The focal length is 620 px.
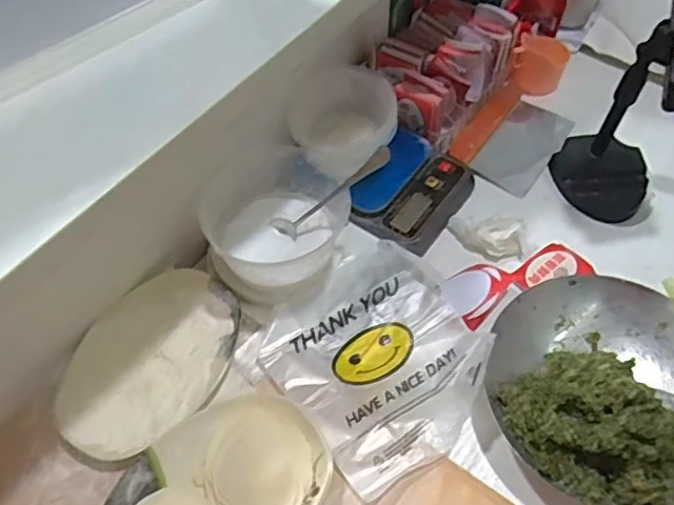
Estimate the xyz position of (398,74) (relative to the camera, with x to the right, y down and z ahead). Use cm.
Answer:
(7.3, -21.3, 73.7)

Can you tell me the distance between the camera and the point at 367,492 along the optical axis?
1.729ft

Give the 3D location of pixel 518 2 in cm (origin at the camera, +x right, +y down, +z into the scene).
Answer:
(24.7, -34.1, 84.7)

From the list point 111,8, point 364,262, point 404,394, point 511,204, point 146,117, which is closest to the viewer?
point 146,117

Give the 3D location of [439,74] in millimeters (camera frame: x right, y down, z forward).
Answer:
(123, -214, 742)

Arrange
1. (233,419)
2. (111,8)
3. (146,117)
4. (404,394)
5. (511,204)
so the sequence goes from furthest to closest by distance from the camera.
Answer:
(511,204) > (404,394) > (233,419) > (111,8) > (146,117)

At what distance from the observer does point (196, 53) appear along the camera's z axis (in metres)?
0.46

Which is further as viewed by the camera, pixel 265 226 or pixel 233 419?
pixel 265 226

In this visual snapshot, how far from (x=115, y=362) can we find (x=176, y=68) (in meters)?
0.30

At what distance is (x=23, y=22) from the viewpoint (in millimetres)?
442

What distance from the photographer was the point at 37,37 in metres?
0.45

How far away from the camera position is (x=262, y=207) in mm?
654

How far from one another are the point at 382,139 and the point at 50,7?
1.157ft

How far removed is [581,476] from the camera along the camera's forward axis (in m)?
0.51

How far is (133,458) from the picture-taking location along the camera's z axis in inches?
21.05

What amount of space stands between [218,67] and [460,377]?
357mm

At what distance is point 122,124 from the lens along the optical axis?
1.366ft

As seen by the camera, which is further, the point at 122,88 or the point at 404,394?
the point at 404,394

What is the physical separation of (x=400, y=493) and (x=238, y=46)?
39.0 centimetres

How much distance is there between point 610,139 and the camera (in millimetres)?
738

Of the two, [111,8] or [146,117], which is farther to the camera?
[111,8]

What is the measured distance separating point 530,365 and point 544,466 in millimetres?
108

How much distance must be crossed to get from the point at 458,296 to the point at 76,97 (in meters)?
0.41
